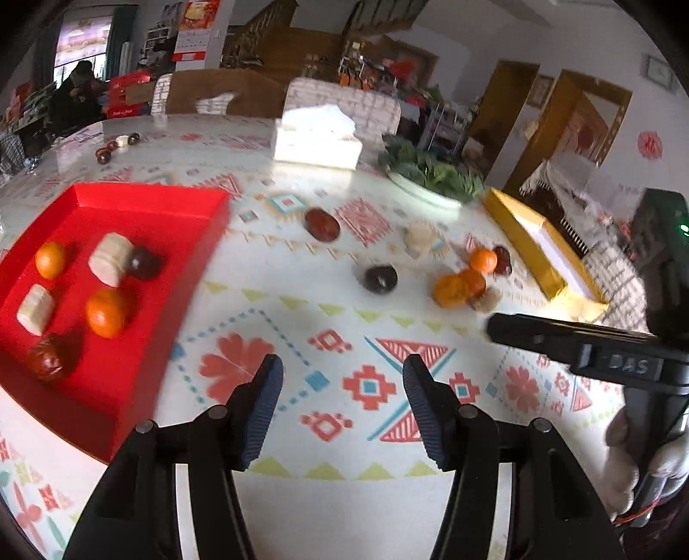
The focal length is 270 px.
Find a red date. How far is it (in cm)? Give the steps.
Pixel: (322, 224)
Opposite edges: (311, 235), (331, 215)
Span in pixels = √((331 − 311)² + (235 − 215)²) = 28 px
Real span ≈ 2.8 cm
Depth = focal length × real span / span in pixels = 270 × 2.8 / 28 = 27.0 cm
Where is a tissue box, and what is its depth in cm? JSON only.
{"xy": [317, 138], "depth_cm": 36.0}
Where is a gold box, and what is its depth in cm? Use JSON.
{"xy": [530, 250], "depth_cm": 37.7}
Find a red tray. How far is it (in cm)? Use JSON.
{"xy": [181, 203], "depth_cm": 22.1}
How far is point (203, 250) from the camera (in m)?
0.184
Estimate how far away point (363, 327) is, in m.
0.206
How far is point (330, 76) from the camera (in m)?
2.097
